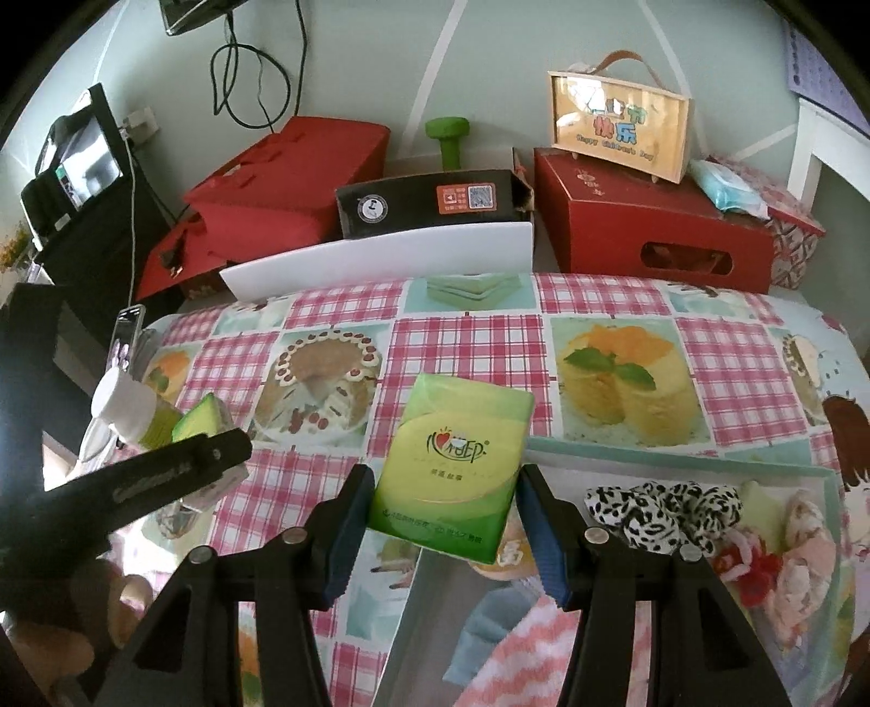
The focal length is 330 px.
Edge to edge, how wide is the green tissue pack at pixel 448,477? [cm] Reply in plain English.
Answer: 4.4 centimeters
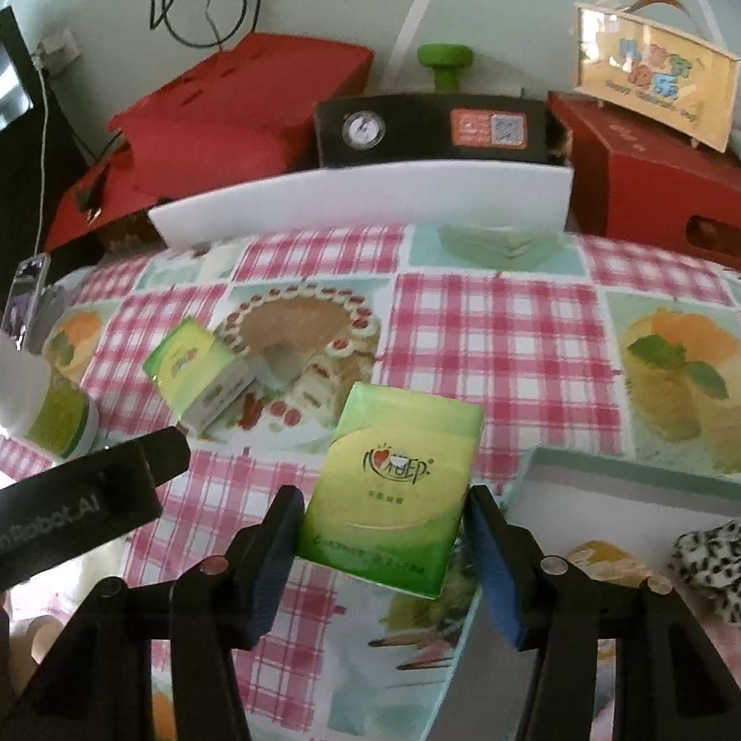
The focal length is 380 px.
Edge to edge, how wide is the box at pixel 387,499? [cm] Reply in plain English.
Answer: 4.4 centimeters
